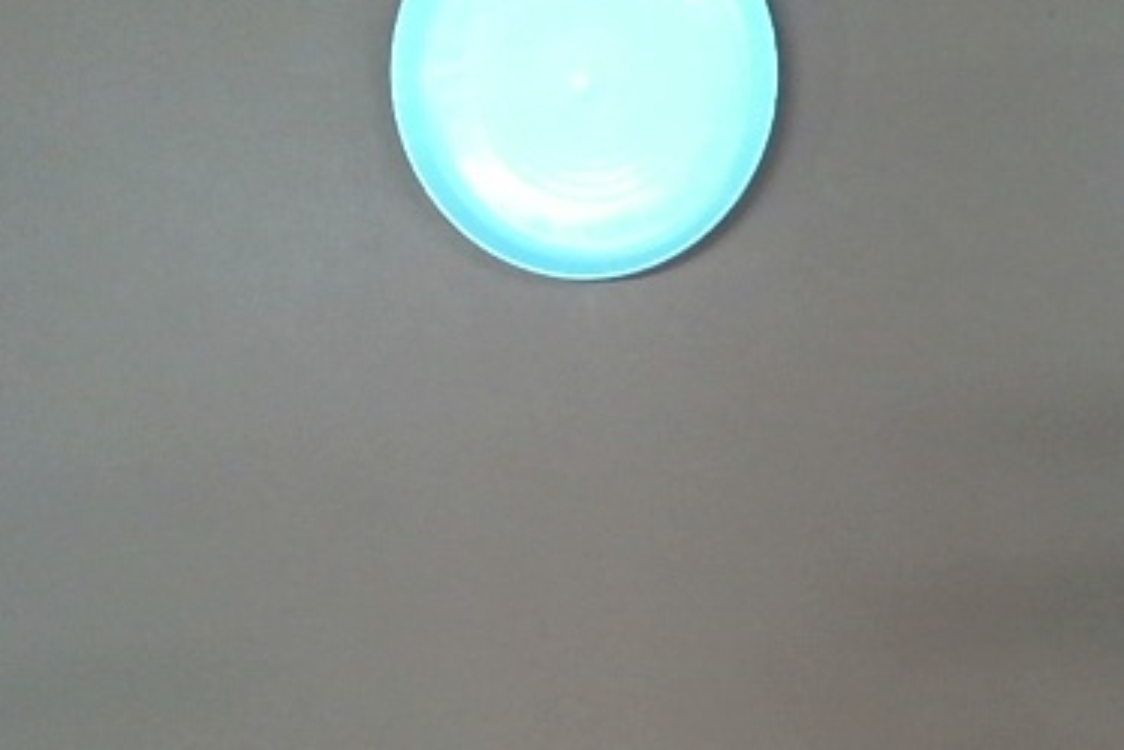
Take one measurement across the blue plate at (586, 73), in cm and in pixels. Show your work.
Real span ≈ 18.6 cm
Edge pixels: (390, 73), (778, 73)
Span in the image = 778 - 390 = 388 px
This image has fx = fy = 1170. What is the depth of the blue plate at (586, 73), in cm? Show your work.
Distance from the camera = focal length · real span / span in the image = 1170 · 18.6 / 388 = 56.1 cm
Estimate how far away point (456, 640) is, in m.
0.632
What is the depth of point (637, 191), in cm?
57.1
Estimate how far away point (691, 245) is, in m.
0.579
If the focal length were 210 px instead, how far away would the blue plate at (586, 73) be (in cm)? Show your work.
Distance from the camera = focal length · real span / span in the image = 210 · 18.6 / 388 = 10.1 cm
